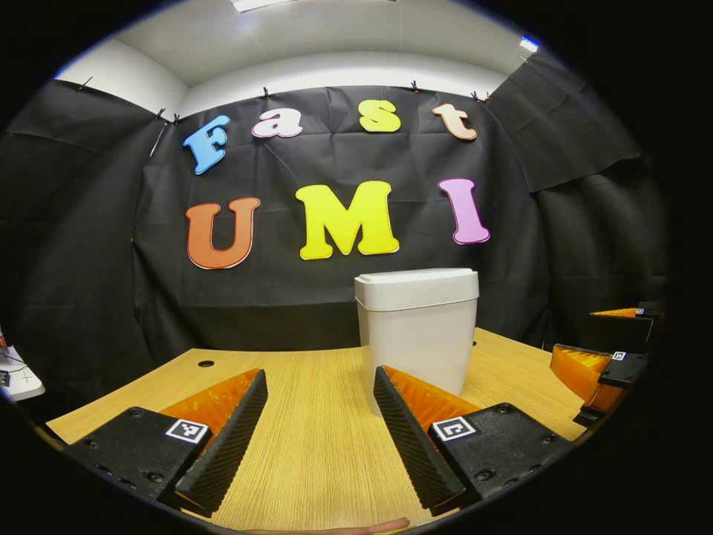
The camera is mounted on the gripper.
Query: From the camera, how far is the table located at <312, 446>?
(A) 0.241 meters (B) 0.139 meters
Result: (A) 0.241 meters
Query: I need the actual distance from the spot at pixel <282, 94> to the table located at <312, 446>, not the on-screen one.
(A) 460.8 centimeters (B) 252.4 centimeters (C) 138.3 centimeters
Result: (C) 138.3 centimeters
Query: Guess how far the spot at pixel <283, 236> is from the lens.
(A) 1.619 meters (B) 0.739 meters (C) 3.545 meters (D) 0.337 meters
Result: (B) 0.739 meters
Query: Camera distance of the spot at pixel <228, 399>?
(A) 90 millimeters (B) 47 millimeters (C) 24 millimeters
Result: (A) 90 millimeters
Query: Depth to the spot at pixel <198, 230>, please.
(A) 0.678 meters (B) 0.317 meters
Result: (A) 0.678 meters
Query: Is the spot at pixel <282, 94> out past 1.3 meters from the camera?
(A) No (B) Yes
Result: (A) No
